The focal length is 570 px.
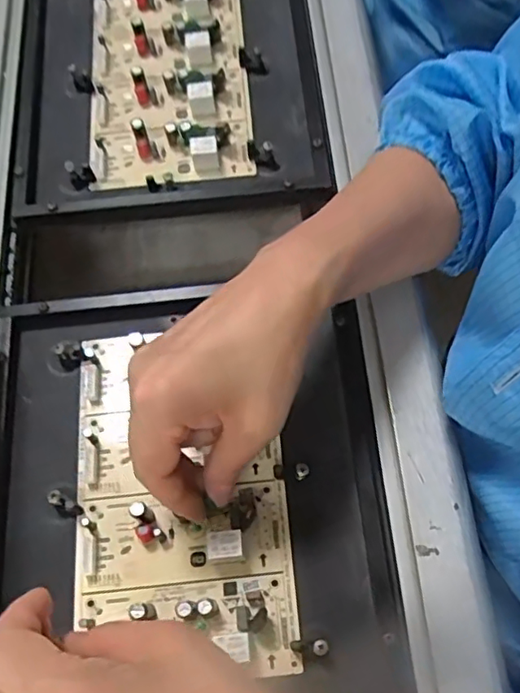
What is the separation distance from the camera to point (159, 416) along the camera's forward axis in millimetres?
265

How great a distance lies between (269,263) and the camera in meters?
0.30

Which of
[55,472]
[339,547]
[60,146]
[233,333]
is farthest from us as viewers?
[60,146]

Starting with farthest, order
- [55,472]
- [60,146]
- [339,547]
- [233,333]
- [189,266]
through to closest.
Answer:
[189,266] > [60,146] > [55,472] > [339,547] > [233,333]

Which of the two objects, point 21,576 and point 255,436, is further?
point 21,576

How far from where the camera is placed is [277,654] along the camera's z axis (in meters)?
0.28

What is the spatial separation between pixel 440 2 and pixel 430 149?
0.54 m

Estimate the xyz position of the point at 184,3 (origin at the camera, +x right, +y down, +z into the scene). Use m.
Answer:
(-0.061, -0.281, 0.580)

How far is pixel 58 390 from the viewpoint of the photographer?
388mm

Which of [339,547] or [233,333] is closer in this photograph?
[233,333]

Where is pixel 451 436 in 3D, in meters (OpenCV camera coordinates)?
(0.118, 0.057, 0.337)

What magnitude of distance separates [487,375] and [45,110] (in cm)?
42.4

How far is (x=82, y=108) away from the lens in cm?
53.5

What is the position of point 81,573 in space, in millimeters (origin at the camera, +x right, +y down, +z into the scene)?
(-103, 133, 317)

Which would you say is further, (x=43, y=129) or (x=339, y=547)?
(x=43, y=129)

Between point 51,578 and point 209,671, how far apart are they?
0.17 meters

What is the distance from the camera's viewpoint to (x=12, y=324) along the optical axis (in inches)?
16.03

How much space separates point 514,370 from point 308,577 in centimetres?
16.0

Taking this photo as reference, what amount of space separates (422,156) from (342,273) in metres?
0.11

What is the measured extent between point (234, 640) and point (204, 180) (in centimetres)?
33.6

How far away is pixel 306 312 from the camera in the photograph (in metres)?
0.28

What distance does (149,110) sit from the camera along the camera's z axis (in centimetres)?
52.5

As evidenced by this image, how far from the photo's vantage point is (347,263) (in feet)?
0.99
